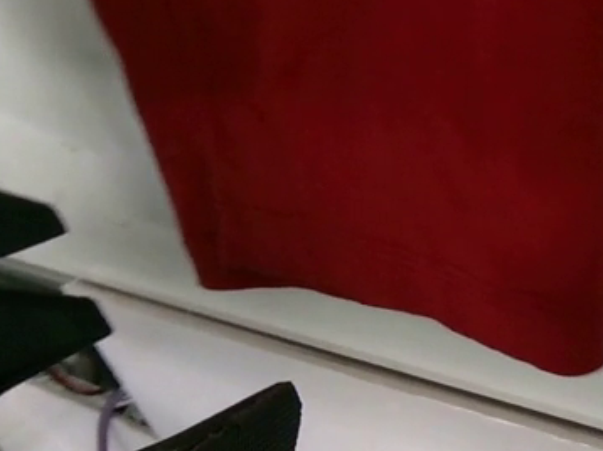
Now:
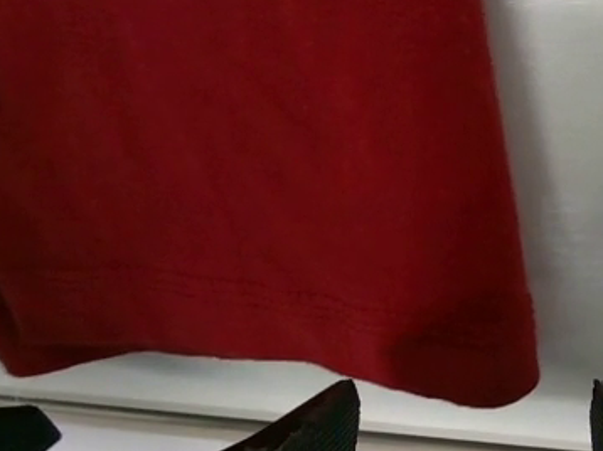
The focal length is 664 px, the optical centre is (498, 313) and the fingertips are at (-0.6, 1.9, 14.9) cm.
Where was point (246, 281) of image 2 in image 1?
[400, 246]
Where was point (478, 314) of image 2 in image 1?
[568, 298]
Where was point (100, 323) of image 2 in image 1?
[280, 259]
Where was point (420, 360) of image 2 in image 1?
[516, 329]
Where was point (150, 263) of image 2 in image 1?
[331, 219]
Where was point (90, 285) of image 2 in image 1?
[282, 228]
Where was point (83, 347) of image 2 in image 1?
[262, 276]
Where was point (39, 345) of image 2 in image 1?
[231, 268]
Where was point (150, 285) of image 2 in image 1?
[326, 236]
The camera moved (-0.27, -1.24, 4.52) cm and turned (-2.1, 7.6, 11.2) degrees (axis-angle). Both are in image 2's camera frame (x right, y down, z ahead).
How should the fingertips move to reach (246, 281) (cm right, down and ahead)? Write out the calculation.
In image 1: (400, 246)
Lens distortion: small
Without the rotation = (400, 246) rotated by (2.1, -7.6, -11.2) degrees = (294, 249)
Shift in x = 294 - 246 = 48 px
Pixels from centre = 294 - 498 = -204 px
Depth = (focal length * move right - pixels from centre * move ahead) / shift = (664 * (-0.27) - (-204) * 4.52) / 48 = (-179.28 - (-922.08)) / 48 = 742.8 / 48 = 15.5 cm
Right of the camera = (x - centre x) * depth / focal length = (246 - 498) * 15.5 / 664 = -5.9 cm
Down from the camera = (y - centre y) * depth / focal length = (281 - 313) * 15.5 / 664 = -0.7 cm
From the fingertips = (right, down, depth) - fingertips = (-5.9, -0.7, 15.5) - (-0.6, 1.9, 14.9) = (-5.3, -2.6, 0.6) cm
Is that point where the fingertips would close? no
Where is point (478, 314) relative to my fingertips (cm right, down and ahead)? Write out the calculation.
In image 1: (568, 298)
Lens distortion: small
Without the rotation = (568, 298) rotated by (2.1, -7.6, -11.2) degrees = (474, 269)
Shift in y = 269 - 314 = -45 px
Pixels from centre = 269 - 313 = -44 px
Depth = (focal length * move down - pixels from centre * move ahead) / shift = (664 * (-1.24) - (-44) * 4.52) / (-45) = (-823.36 - (-198.88)) / (-45) = -624.48 / (-45) = 13.9 cm
Right of the camera = (x - centre x) * depth / focal length = (478 - 498) * 13.9 / 664 = -0.4 cm
Down from the camera = (y - centre y) * depth / focal length = (314 - 313) * 13.9 / 664 = 0.0 cm
From the fingertips = (right, down, depth) - fingertips = (-0.4, 0.0, 13.9) - (-0.6, 1.9, 14.9) = (0.2, -1.9, -1.0) cm
Is that point where the fingertips would close? no
